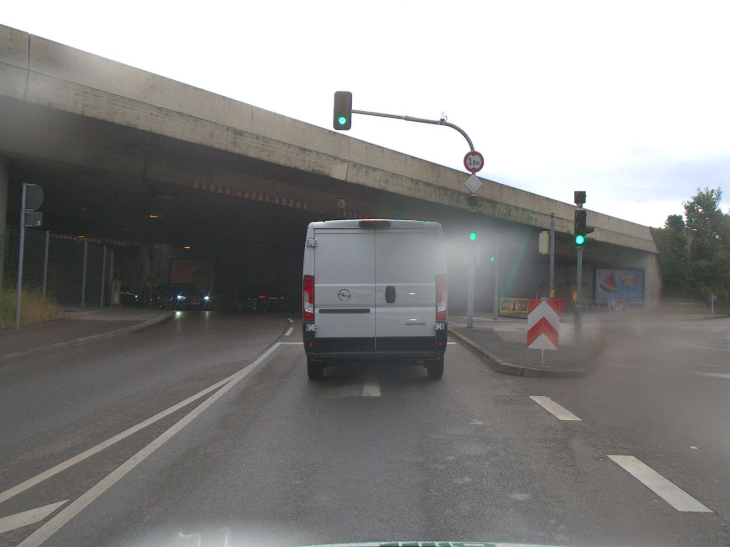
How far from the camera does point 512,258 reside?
56727 mm

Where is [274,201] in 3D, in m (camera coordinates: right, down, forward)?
(-3.68, -2.80, 30.29)

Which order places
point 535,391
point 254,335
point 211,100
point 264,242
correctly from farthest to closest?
point 264,242, point 211,100, point 254,335, point 535,391

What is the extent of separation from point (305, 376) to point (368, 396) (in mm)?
925

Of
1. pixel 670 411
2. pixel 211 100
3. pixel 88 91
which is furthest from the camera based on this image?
pixel 211 100

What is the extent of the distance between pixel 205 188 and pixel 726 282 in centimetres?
5198

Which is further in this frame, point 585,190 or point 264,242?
point 264,242

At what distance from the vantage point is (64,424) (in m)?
7.51

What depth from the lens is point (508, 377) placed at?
11423 millimetres

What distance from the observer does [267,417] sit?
787 centimetres

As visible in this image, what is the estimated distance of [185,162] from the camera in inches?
1060

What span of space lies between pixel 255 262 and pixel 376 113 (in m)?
38.9

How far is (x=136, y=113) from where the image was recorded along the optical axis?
22639 millimetres

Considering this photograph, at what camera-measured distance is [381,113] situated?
21195mm

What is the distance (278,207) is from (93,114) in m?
10.8

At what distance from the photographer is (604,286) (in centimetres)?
5575

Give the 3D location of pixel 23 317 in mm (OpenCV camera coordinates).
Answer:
(-7996, 977, 17692)

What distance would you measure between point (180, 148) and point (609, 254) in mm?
39017

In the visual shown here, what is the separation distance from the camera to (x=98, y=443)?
6.66 m

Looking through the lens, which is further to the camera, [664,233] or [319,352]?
[664,233]

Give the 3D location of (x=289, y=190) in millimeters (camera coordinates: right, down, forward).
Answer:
(-3113, -3298, 30851)

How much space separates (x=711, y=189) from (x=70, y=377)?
63.1 m

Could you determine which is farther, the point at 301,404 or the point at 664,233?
the point at 664,233
